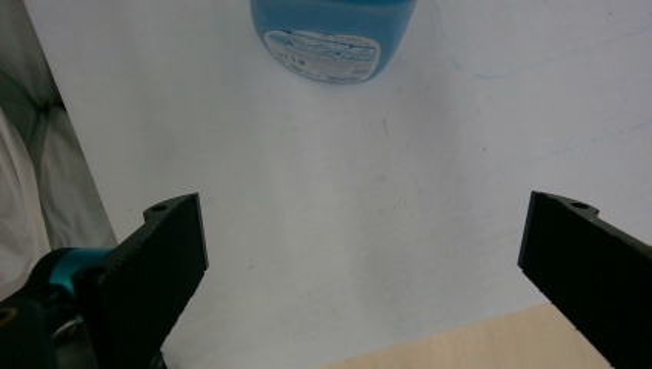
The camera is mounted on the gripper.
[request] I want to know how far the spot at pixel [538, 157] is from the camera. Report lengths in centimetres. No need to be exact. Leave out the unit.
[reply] 27
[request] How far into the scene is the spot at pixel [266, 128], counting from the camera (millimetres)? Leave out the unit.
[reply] 264
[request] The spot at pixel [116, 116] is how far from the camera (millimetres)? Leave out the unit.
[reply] 262
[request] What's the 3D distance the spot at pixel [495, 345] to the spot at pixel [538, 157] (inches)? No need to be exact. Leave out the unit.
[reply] 6
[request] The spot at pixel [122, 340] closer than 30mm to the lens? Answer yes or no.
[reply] No.
